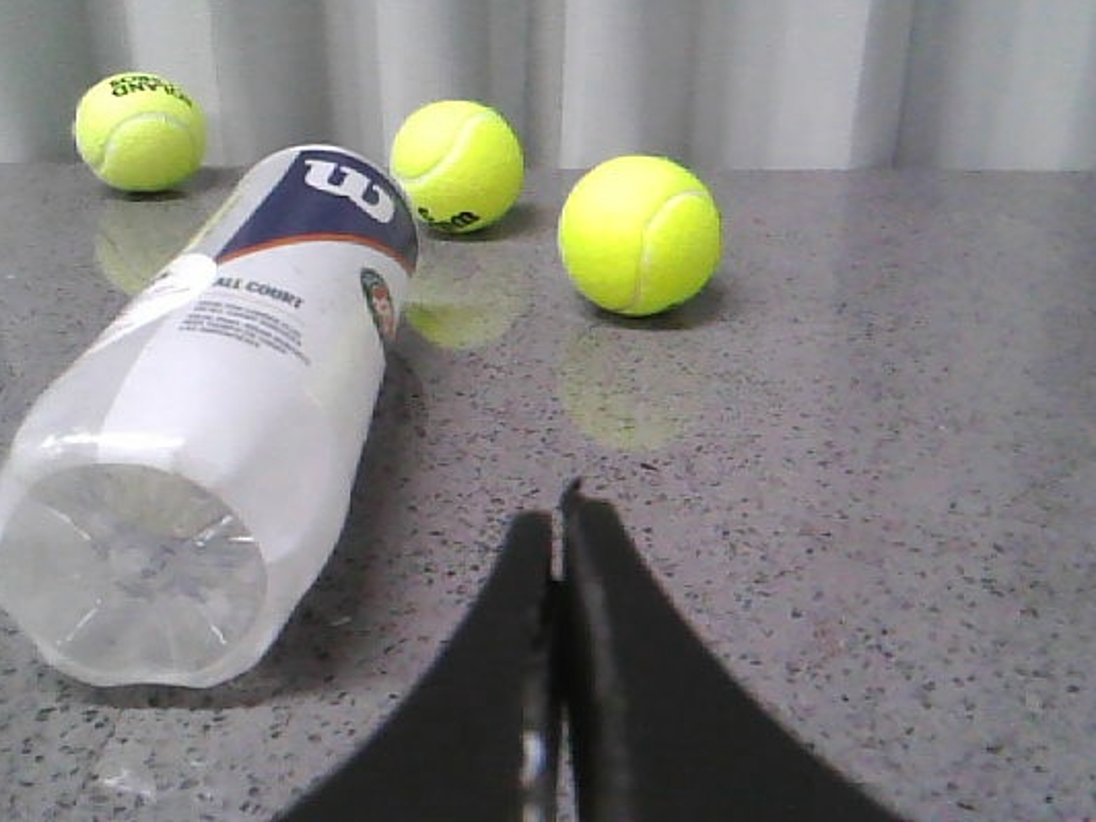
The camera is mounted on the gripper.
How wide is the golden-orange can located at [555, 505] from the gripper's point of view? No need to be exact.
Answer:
I can't spot any golden-orange can.
Measure the width of the tennis can located at [225, 413] from the image. No need to be exact.
Answer:
It measures about 7 centimeters.
